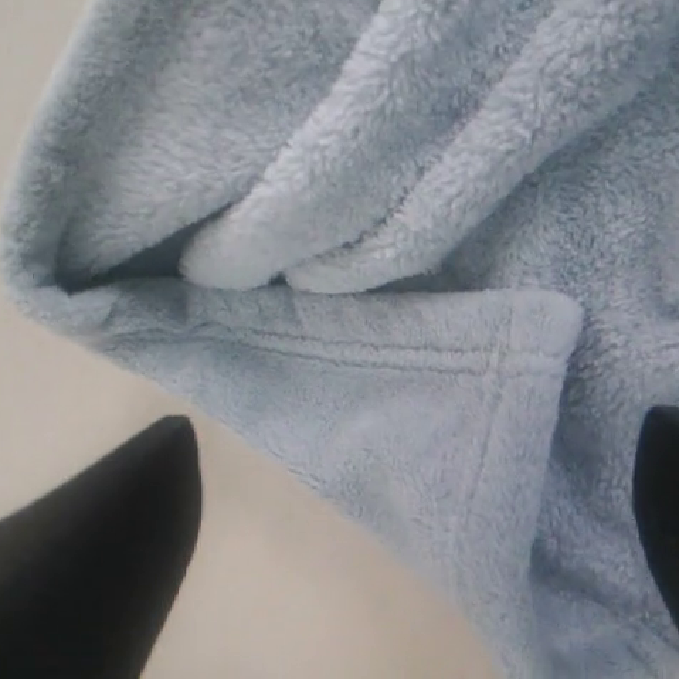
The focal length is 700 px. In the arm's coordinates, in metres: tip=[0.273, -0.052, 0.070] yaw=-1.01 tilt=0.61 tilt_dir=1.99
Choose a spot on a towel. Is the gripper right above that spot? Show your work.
Towel: pixel (450, 382)
Where the gripper would land: (598, 359)
Gap right in the picture: about -0.040 m
Gap up in the picture: about -0.014 m
Picture right, in the arm's axes = (cos(yaw), sin(yaw)) = (cos(-1.01), sin(-1.01)) = (0.532, -0.847)
Picture up, in the arm's axes = (-sin(yaw), cos(yaw)) = (0.847, 0.532)
Move = gap right * picture right + gap up * picture up = -0.040 * (0.532, -0.847) + (-0.014) * (0.847, 0.532) = (-0.033, 0.026) m
New position = tip + move = (0.273, -0.052) + (-0.033, 0.026) = (0.240, -0.026) m
Length of the move = sqrt((-0.033)^2 + 0.026^2) = 0.042 m
Lined up (within 0.02 m)? 0.042 >= 0.02, so no
